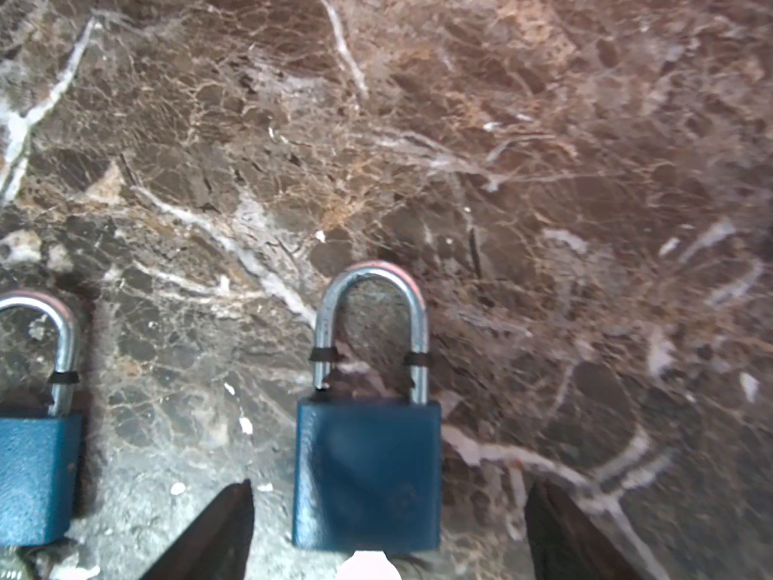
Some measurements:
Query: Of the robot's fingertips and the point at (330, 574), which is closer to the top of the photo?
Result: the robot's fingertips
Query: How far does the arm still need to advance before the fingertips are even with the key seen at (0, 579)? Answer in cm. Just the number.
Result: 0.9
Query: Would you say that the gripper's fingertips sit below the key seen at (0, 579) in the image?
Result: no
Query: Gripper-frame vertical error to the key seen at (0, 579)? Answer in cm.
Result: down 4.4
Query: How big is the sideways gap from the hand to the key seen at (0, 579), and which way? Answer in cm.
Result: left 11.8
